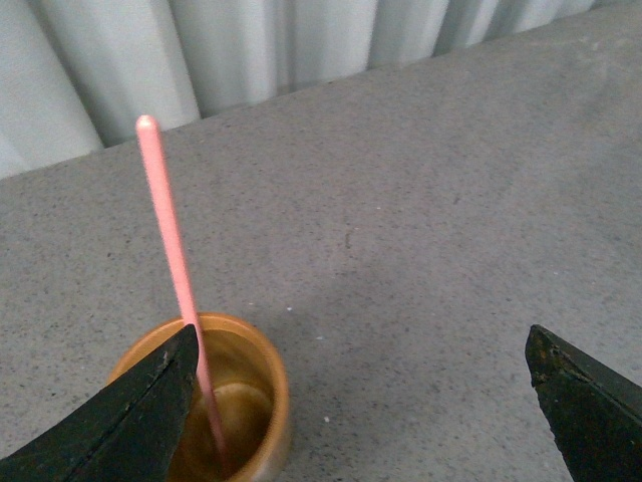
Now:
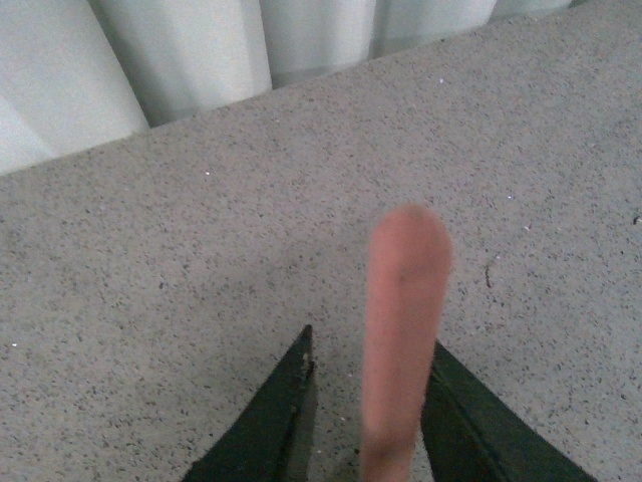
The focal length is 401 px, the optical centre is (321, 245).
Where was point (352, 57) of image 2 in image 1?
[262, 95]
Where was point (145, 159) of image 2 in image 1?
[100, 169]
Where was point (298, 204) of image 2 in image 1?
[213, 197]
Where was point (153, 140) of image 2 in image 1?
[107, 156]
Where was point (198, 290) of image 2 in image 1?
[136, 256]
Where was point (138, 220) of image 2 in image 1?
[93, 211]
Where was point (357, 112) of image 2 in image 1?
[262, 134]
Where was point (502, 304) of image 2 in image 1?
[355, 258]
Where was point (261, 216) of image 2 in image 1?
[185, 206]
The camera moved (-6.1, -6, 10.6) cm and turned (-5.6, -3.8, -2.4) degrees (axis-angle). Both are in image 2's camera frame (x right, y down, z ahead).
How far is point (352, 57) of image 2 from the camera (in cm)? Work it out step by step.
In image 1: (262, 95)
Lens distortion: small
Corrected for the turn = (262, 95) rotated by (5.6, 3.8, 2.4) degrees = (294, 48)
Parallax in x = 294 − 352 = -58 px
Pixels from centre = 294 − 321 = -27 px
Depth = (focal length × move right − pixels from centre × move ahead) ÷ parallax = (401 × (-6.1) − (-27) × 10.6) ÷ (-58) = (-2446.1 − (-286.2)) ÷ (-58) = -2159.9 ÷ (-58) = 37.2 cm
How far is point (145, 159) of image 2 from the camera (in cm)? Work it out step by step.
In image 1: (100, 169)
Lens distortion: small
Corrected for the turn = (100, 169) rotated by (5.6, 3.8, 2.4) degrees = (133, 122)
Parallax in y = 122 − 159 = -37 px
Pixels from centre = 122 − 245 = -123 px
Depth = (focal length × move down − pixels from centre × move ahead) ÷ parallax = (401 × (-6) − (-123) × 10.6) ÷ (-37) = (-2406 − (-1303.8)) ÷ (-37) = -1102.2 ÷ (-37) = 29.8 cm
